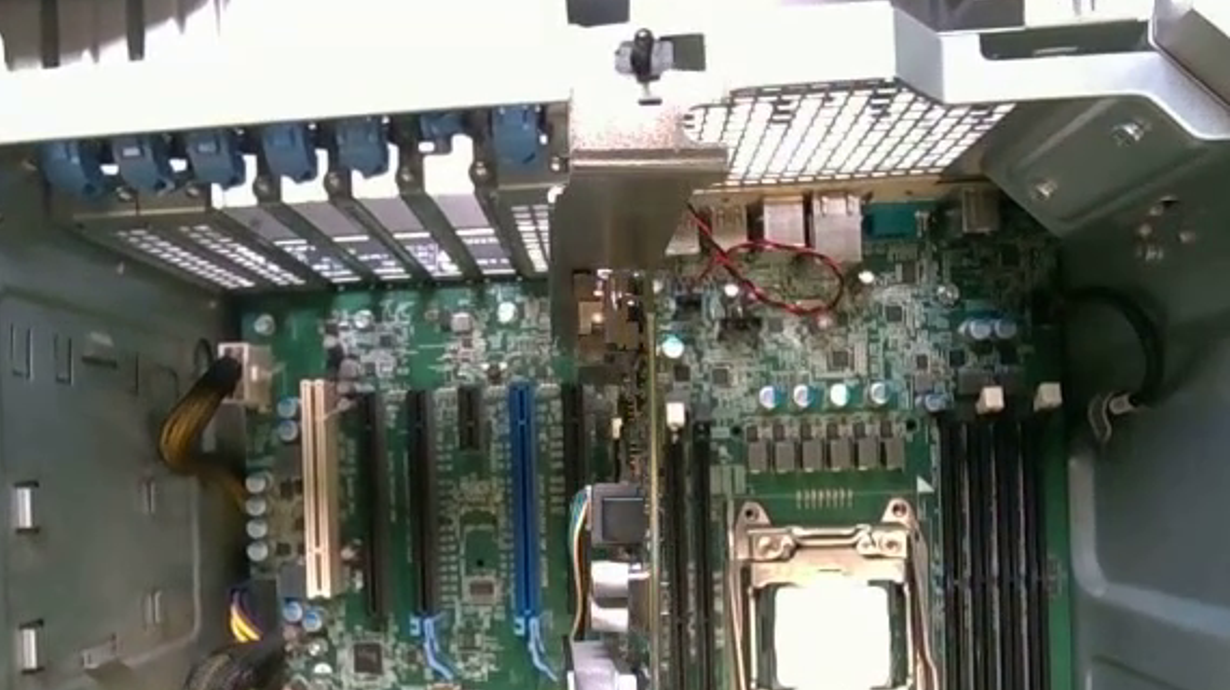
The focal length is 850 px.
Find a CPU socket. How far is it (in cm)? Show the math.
Pixel: (829, 600)
Endpoints: (733, 634), (927, 628)
Size in the image = sqrt((927 - 733)^2 + (634 - 628)^2) = 194 px
True size: about 7.3 cm
Depth = focal length * true size / size in the image = 850 * 7.3 / 194 = 32.0 cm
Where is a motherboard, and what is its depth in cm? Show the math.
Pixel: (864, 654)
Endpoints: (274, 597), (1066, 562)
Size in the image = sqrt((1066 - 274)^2 + (597 - 562)^2) = 793 px
True size: about 30.8 cm
Depth = focal length * true size / size in the image = 850 * 30.8 / 793 = 33.0 cm
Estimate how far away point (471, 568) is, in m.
0.342
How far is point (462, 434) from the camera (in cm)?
33.3
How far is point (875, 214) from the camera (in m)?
0.317
